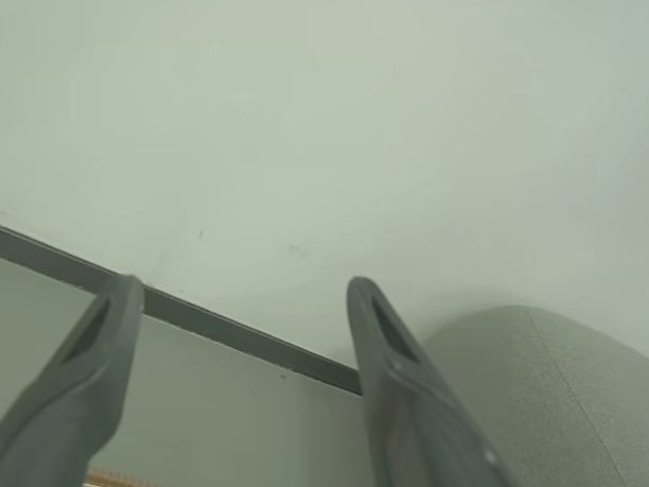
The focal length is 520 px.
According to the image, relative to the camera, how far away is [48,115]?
0.563 m

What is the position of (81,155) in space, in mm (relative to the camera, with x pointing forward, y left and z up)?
(597, 297, 110)

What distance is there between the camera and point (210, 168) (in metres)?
0.628

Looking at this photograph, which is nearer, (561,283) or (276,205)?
(276,205)

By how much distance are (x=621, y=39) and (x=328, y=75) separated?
0.310 meters

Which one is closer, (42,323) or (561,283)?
(42,323)

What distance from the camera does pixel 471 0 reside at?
1.834 ft

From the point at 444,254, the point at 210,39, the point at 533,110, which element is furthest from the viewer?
the point at 444,254

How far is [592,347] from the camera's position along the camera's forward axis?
2.314 ft

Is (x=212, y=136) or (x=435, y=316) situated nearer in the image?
(x=212, y=136)

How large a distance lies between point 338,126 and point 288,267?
0.704 ft

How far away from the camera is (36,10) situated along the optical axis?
50.1 cm

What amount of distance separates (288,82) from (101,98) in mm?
214

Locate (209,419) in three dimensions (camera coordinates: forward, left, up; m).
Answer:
(0.684, 0.157, -0.243)

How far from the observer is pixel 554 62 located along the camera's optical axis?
606mm

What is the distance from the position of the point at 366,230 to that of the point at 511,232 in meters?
0.194

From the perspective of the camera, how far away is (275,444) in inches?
28.60

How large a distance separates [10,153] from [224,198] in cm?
27.1

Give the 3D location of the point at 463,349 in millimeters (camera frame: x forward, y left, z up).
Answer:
(733, -188, -145)

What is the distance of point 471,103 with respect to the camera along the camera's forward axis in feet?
2.041

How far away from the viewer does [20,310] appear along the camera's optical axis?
619 millimetres

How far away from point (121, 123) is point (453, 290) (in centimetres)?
51.3

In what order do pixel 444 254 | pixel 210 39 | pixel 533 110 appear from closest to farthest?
pixel 210 39
pixel 533 110
pixel 444 254
